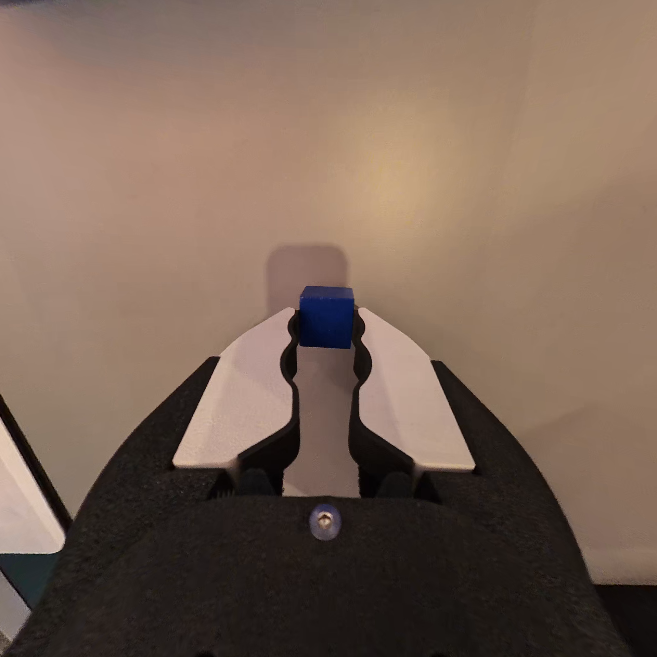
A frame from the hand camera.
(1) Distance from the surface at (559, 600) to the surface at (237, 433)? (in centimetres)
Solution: Best guess: 6.7 centimetres.
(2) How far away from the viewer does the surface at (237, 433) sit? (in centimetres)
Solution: It's about 6.9 centimetres away.
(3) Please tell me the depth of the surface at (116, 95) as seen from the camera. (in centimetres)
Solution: About 14.4 centimetres.
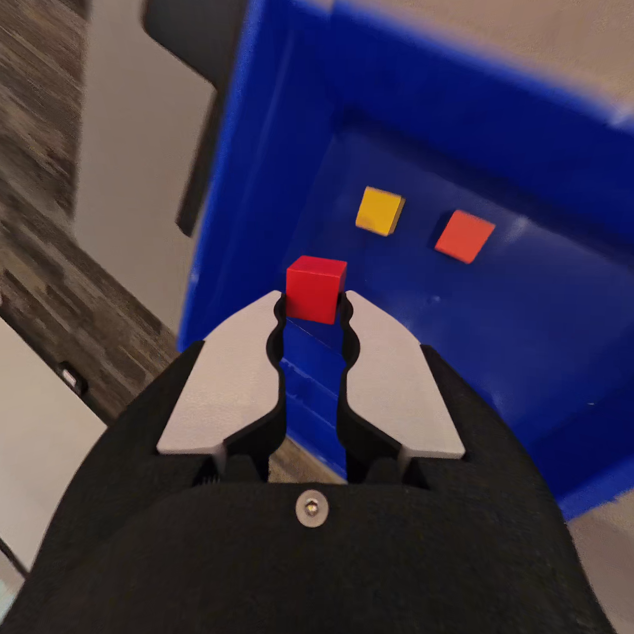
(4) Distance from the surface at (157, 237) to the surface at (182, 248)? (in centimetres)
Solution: Best guess: 3.8 centimetres.
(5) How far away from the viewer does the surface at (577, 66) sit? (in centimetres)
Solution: It's about 15.2 centimetres away.
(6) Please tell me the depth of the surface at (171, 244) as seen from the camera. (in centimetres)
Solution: About 31.7 centimetres.
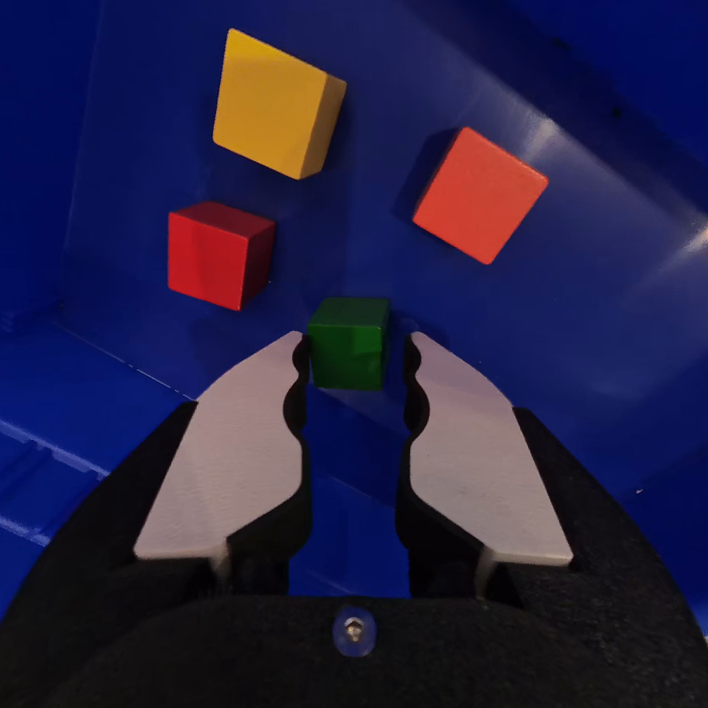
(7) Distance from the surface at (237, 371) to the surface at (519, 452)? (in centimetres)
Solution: Best guess: 7.3 centimetres.
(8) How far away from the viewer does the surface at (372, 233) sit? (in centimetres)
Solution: It's about 13.5 centimetres away.
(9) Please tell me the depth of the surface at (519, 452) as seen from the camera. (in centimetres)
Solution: About 8.1 centimetres.
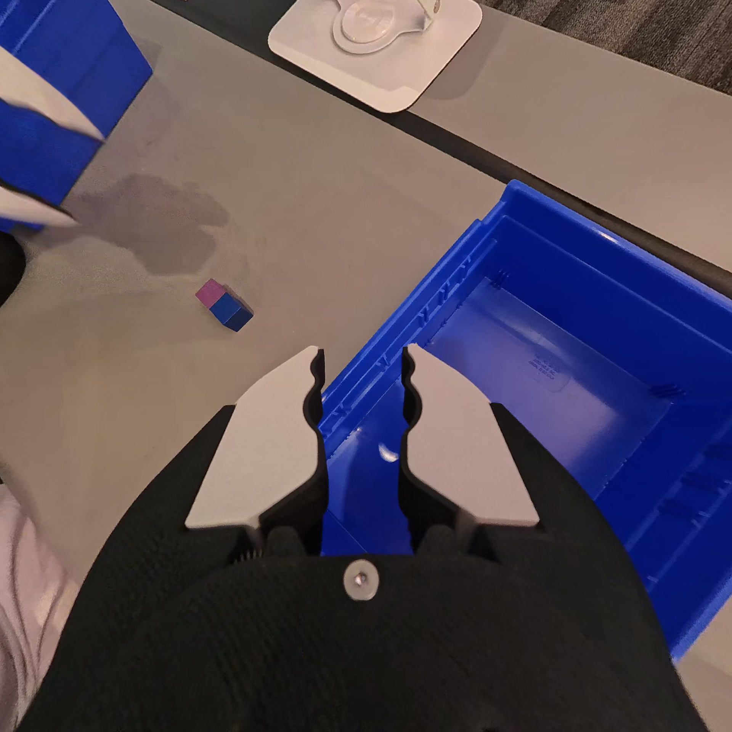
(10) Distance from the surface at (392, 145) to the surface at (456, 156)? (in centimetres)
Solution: Best guess: 7.2 centimetres.
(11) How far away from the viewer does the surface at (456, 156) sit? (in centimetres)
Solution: It's about 32.2 centimetres away.
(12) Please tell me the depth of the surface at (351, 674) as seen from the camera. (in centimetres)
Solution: About 4.1 centimetres.
